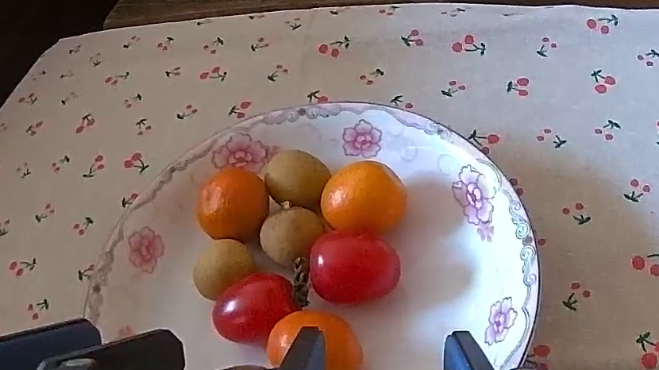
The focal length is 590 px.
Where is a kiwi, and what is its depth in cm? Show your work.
Position in the image: (294, 175)
Edge pixels: (265, 168), (322, 188)
Size in pixels = sqrt((322 - 265)**2 + (188 - 168)**2) = 60 px
Actual size ~ 2.7 cm
Distance from the camera = focal length * actual size / size in pixels = 590 * 2.7 / 60 = 26.6 cm
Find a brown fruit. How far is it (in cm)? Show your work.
Position in the image: (290, 233)
Edge pixels: (270, 259), (307, 210)
Size in pixels = sqrt((307 - 270)**2 + (259 - 210)**2) = 61 px
Actual size ~ 2.5 cm
Distance from the camera = focal length * actual size / size in pixels = 590 * 2.5 / 61 = 24.2 cm
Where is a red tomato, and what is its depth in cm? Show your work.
Position in the image: (352, 265)
Edge pixels: (310, 267), (400, 267)
Size in pixels = 400 - 310 = 90 px
Actual size ~ 3.5 cm
Distance from the camera = focal length * actual size / size in pixels = 590 * 3.5 / 90 = 22.9 cm
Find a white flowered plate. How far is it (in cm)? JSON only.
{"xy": [462, 240], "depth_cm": 24.4}
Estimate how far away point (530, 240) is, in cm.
21.3
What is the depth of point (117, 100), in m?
0.363
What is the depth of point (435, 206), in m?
0.256
